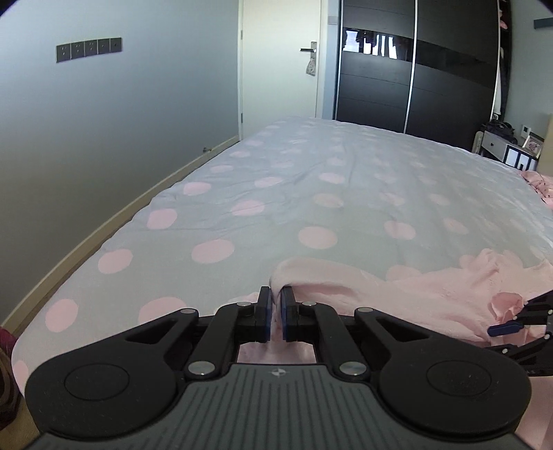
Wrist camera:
Q: Measured from the camera, is the dotted bed sheet at 311,166 farther than the surface at 284,123?
A: Yes B: No
A: B: No
Q: Which one is less deep in the scene, the surface at 292,207 or the surface at 458,85?
A: the surface at 292,207 B: the surface at 458,85
A: A: the surface at 292,207
Q: What's the depth to the surface at 169,439?
A: 100 millimeters B: 59 millimeters C: 35 millimeters D: 170 millimeters
A: C: 35 millimeters
Q: depth from camera for the surface at 317,82
A: 261 millimeters B: 524 millimeters C: 2106 millimeters D: 1050 millimeters
A: C: 2106 millimeters
Q: Which is the closer of the two, the surface at 335,223 or the surface at 440,145?
A: the surface at 440,145 B: the surface at 335,223
A: B: the surface at 335,223
Q: Not the pixel distance, the real one: how far is the dotted bed sheet at 311,166 from the surface at 317,82?
A: 8257 millimeters B: 1758 millimeters C: 2944 millimeters D: 4930 millimeters
A: B: 1758 millimeters
